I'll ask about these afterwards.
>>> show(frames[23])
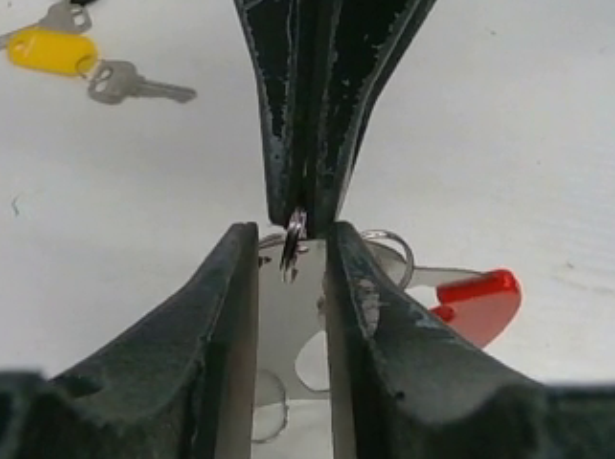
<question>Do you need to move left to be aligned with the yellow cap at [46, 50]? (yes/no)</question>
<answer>Yes</answer>
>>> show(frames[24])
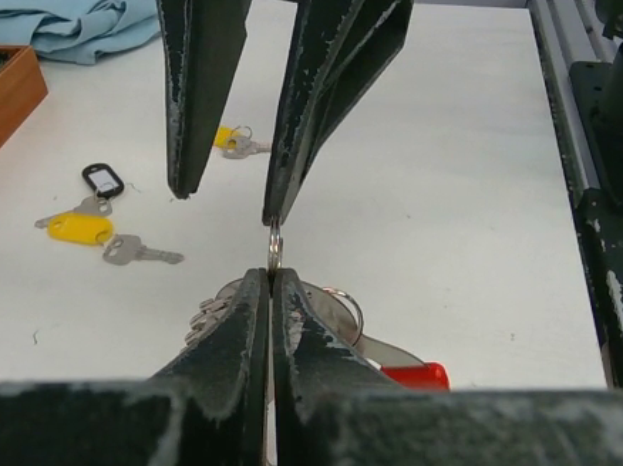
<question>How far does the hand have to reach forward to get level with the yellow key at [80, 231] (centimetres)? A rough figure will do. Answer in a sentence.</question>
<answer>Moving straight along its axis, the tool tip reaches the level of the yellow key at [80, 231] after 15 cm.</answer>
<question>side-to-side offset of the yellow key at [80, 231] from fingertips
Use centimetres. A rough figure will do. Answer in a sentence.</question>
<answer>The side-to-side move that centers the gripper on the yellow key at [80, 231] is 13 cm to the left.</answer>
